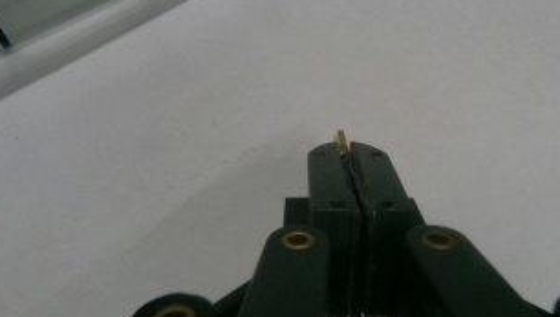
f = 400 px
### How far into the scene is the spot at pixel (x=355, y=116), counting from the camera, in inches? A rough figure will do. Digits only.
6

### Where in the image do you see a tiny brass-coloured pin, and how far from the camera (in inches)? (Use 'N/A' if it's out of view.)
(x=341, y=142), 5 in

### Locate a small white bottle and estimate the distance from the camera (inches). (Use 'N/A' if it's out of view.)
N/A

